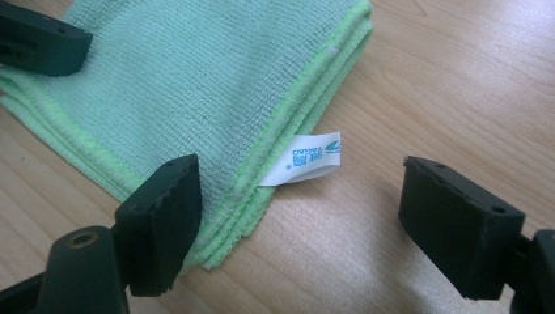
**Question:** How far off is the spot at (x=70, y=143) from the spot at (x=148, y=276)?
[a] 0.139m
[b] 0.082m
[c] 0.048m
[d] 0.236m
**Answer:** [b] 0.082m

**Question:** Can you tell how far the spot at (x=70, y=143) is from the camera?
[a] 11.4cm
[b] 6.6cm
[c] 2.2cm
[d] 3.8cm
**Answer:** [a] 11.4cm

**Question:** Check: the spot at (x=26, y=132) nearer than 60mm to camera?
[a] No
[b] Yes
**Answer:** [a] No

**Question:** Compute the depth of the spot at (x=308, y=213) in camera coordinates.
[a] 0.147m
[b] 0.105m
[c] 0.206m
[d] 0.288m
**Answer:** [b] 0.105m

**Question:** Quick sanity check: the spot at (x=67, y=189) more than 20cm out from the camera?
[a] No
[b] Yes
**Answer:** [a] No

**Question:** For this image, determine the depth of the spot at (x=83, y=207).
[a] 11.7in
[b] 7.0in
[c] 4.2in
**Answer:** [c] 4.2in

